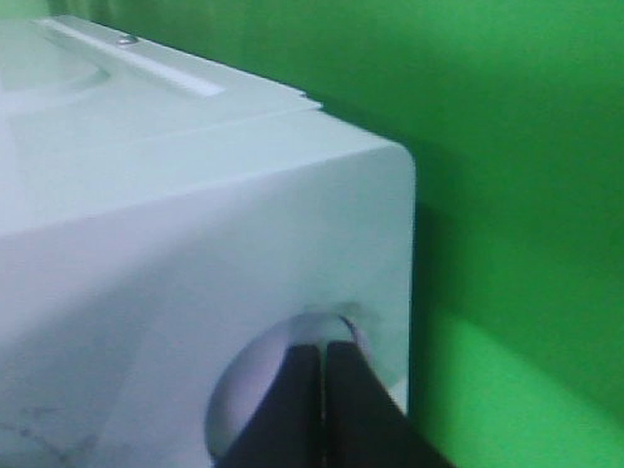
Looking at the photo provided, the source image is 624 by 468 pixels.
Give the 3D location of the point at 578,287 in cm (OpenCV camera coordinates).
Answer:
(4.6, 0.9, 11.0)

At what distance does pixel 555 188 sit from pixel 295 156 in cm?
4.6

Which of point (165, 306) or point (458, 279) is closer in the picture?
point (165, 306)

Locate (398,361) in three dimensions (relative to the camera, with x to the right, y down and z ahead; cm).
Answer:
(1.8, 2.7, 13.2)

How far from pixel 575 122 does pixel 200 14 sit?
0.153m

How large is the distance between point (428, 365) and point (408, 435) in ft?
0.219

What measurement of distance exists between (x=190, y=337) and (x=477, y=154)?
66 mm

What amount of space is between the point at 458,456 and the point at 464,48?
9.1 centimetres

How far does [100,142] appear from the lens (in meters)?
0.121

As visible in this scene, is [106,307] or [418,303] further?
[418,303]

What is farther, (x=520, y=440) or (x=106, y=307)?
(x=520, y=440)

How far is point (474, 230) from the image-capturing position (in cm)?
12.9

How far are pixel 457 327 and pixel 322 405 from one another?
0.045 metres

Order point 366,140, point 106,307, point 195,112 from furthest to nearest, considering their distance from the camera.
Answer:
1. point 195,112
2. point 366,140
3. point 106,307

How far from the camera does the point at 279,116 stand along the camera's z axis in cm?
14.0

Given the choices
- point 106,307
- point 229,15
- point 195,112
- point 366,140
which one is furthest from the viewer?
point 229,15

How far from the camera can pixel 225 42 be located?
20.7 centimetres

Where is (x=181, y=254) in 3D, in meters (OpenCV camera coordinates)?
(-0.020, 0.003, 0.097)

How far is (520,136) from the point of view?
0.115 m

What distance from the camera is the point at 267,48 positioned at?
186 millimetres

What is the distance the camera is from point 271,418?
87 millimetres

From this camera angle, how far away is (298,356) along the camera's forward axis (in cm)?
11.0

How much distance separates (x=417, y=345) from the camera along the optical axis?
0.501 feet
